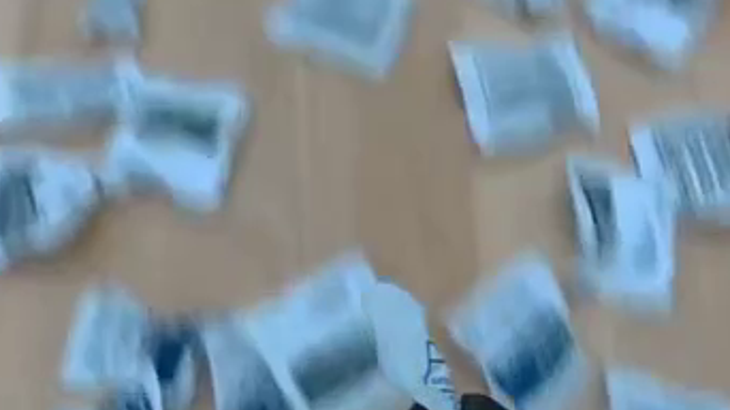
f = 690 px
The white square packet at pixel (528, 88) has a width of 5.2 centimetres.
